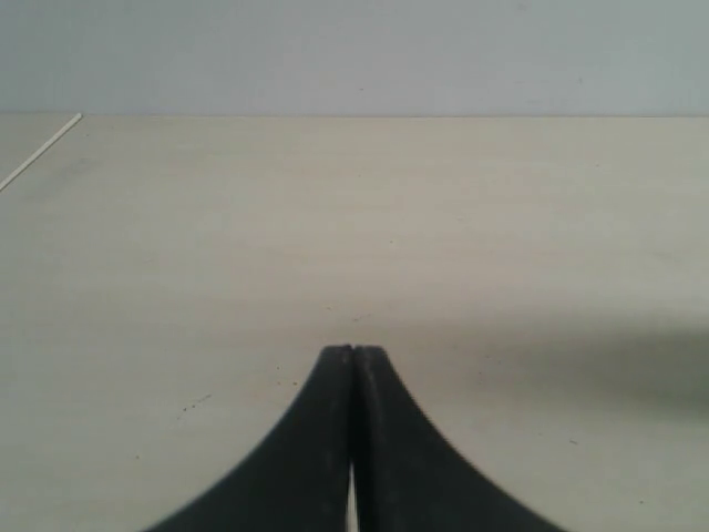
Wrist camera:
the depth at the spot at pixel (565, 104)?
Around 25.4 inches.

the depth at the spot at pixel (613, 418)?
Around 12.2 inches.

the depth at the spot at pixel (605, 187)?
Around 20.4 inches.

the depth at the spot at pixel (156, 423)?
Around 12.3 inches.

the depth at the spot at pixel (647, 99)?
Around 25.0 inches.

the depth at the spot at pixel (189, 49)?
Around 24.4 inches.

